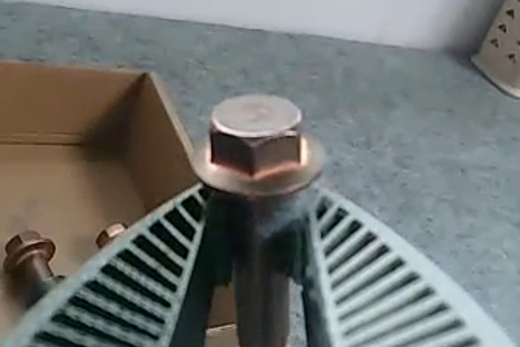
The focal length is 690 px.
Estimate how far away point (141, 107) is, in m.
0.36
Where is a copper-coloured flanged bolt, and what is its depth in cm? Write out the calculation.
Position in the image: (28, 250)
Edges: (11, 278), (55, 249)
Span in pixels = √((55 − 11)² + (278 − 249)²) = 53 px
Physical span ≈ 2.1 cm
Distance = focal length × physical span / span in pixels = 690 × 2.1 / 53 = 27.3 cm
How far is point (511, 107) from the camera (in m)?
0.64
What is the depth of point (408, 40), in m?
0.66
